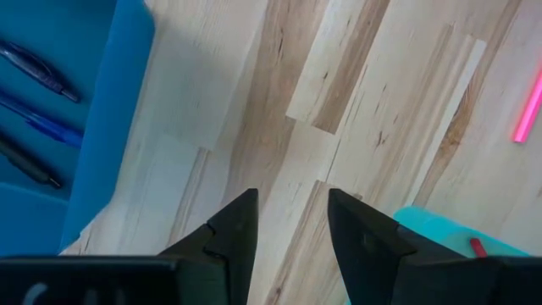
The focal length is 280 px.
Query: Sweeping a sheet leftward across the whole view, which ends up covered first: the black pen @ 21,160 or the pink pencil @ 518,135?
Result: The pink pencil.
Query: Which side of the black pen @ 21,160 needs a block so the pink pencil @ 518,135 can't slide sideways into it, right or left, from the camera's view?
Result: Right.
Query: If the image were cropped to keep only x < width / 2, would the part of the blue bin @ 89,35 be cut out?
Result: No.
